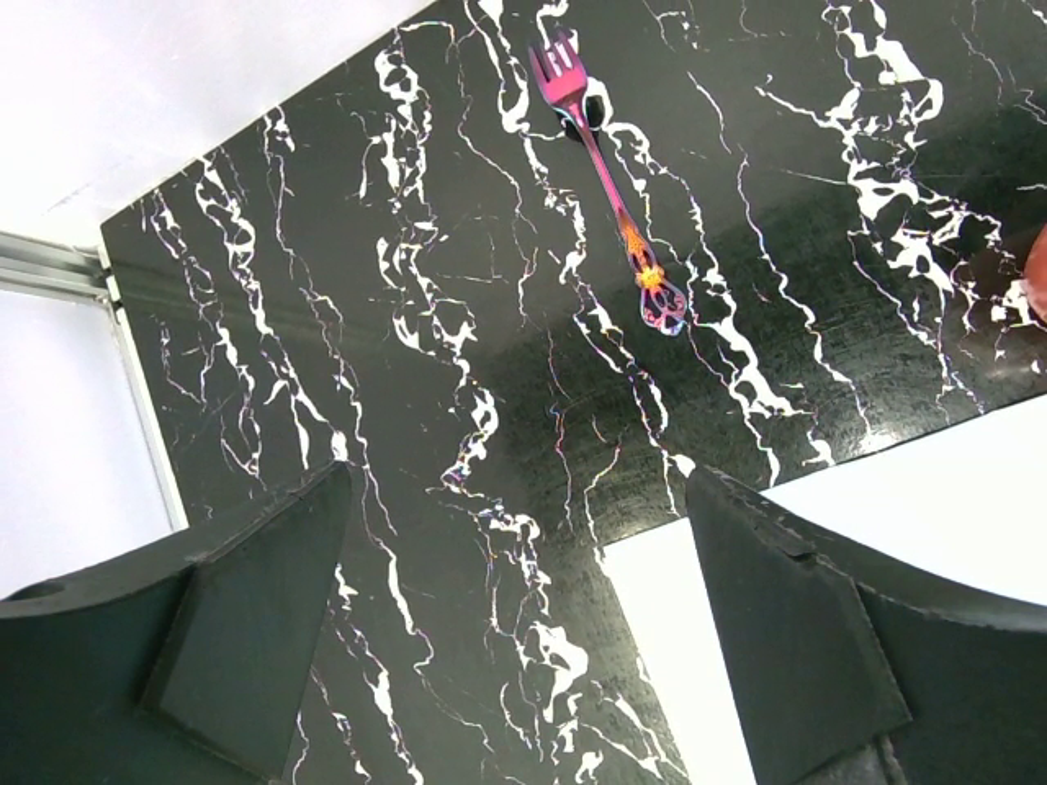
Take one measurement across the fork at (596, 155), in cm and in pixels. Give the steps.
Physical span ~ 19.2 cm
Edge pixels: (548, 47), (676, 334)
Span in pixels = sqrt((676 - 548)**2 + (334 - 47)**2) = 314 px
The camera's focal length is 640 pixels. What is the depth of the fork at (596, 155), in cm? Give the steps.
Depth = focal length * physical span / span in pixels = 640 * 19.2 / 314 = 39.1 cm
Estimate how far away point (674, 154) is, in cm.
36.1
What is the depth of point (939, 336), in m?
0.317
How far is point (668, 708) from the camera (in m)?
0.353
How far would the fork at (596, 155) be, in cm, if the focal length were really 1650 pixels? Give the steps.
Depth = focal length * physical span / span in pixels = 1650 * 19.2 / 314 = 100.9 cm
